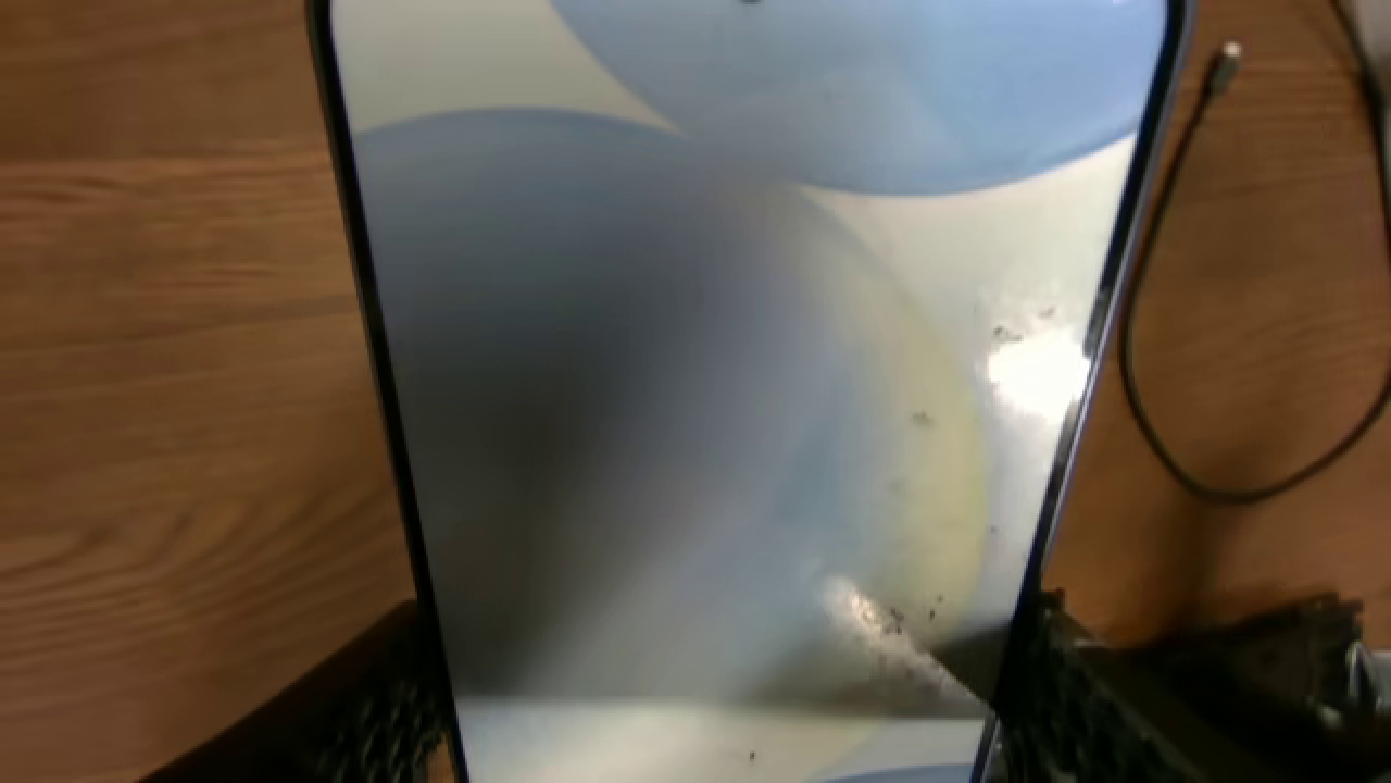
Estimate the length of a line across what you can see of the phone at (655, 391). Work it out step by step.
True size ≈ 7.5 cm
Edges: (381, 391), (1089, 391)
Apparent size = 1089 - 381 = 708 px
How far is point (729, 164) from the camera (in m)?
0.064
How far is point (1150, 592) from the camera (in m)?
0.476
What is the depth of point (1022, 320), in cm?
7.1
